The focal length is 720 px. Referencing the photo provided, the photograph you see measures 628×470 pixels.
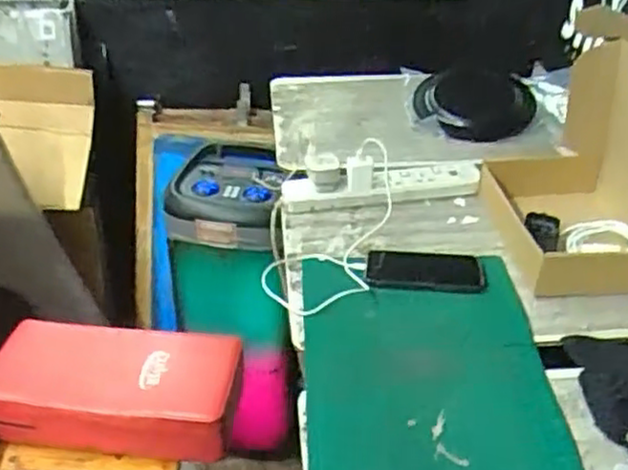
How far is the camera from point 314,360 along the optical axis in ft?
3.011

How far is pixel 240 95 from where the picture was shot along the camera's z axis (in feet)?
6.032

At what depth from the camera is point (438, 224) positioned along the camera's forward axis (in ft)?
3.812

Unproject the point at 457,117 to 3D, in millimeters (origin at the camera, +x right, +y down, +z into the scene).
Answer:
(281, -229, 1425)

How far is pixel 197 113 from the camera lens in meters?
1.820

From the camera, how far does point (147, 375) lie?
3.794ft

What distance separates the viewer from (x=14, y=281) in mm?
1686

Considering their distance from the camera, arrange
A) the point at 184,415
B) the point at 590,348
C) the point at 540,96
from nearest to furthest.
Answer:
the point at 590,348
the point at 184,415
the point at 540,96

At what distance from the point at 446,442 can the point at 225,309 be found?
0.711m

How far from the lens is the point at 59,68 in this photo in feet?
5.328

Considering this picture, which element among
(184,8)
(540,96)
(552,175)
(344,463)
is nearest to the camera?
(344,463)

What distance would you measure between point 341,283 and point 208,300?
486 millimetres

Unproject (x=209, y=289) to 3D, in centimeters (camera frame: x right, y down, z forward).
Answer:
(-20.6, 10.9, 142.0)

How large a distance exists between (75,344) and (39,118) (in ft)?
2.199

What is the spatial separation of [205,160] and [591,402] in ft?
2.823

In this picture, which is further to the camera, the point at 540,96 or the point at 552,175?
the point at 540,96

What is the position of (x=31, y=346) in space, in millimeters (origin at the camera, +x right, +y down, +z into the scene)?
(-484, 190, 1216)

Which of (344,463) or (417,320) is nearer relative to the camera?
(344,463)

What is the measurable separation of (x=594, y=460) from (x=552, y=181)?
54.6 centimetres

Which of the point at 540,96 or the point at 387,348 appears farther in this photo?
the point at 540,96

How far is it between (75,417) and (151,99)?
91.4 centimetres

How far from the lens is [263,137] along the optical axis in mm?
1724

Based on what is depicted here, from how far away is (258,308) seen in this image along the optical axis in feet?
4.638
